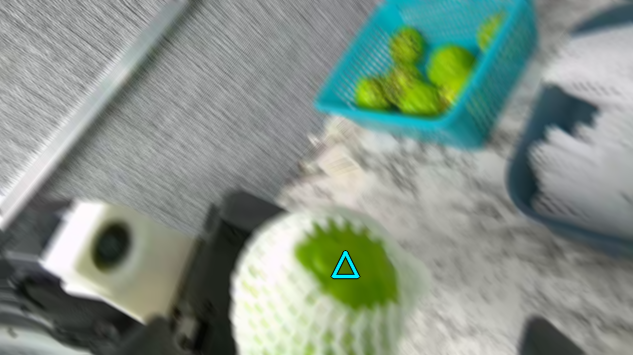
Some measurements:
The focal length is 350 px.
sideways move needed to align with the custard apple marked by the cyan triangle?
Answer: Left by 0.3 centimeters
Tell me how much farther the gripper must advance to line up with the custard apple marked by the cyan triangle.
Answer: 3.7 centimeters
